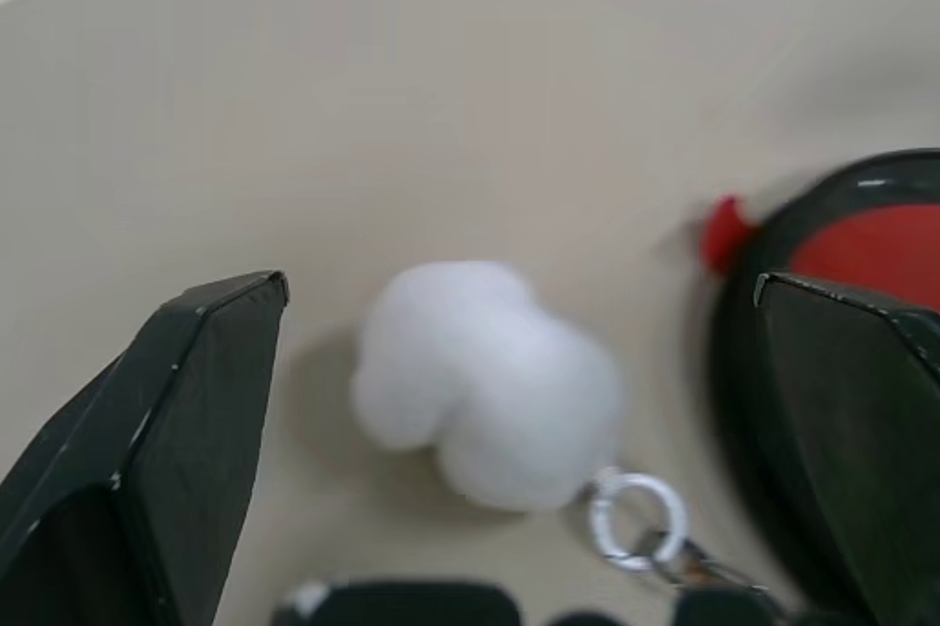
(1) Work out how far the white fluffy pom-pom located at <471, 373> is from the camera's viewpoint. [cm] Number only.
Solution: 15.9
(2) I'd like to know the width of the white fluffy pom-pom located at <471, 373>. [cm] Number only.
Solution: 4.4
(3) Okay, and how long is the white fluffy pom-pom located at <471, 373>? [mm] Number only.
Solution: 67
